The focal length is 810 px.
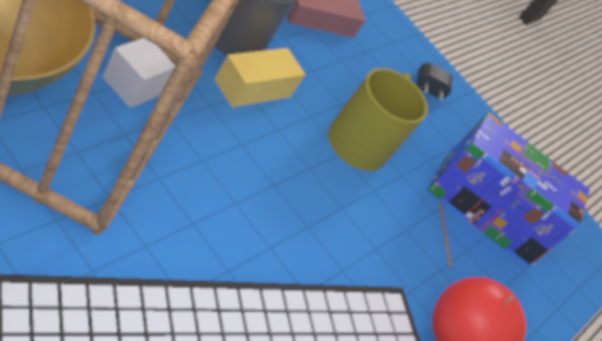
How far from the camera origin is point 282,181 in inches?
28.72

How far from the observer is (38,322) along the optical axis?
1.733 feet

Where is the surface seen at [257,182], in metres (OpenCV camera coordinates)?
(-0.038, 0.010, 0.714)

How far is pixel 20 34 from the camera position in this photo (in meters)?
0.496

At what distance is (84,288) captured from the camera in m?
0.557

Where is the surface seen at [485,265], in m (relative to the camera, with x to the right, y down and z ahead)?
(0.178, 0.092, 0.786)

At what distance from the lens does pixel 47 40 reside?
26.80 inches

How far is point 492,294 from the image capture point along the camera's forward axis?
2.164 ft

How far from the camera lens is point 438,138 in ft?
2.870

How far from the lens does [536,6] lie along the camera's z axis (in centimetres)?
262.3

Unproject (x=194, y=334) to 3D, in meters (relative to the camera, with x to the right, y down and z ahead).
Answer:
(-0.075, 0.116, 0.579)

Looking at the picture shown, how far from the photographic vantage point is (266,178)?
2.369ft
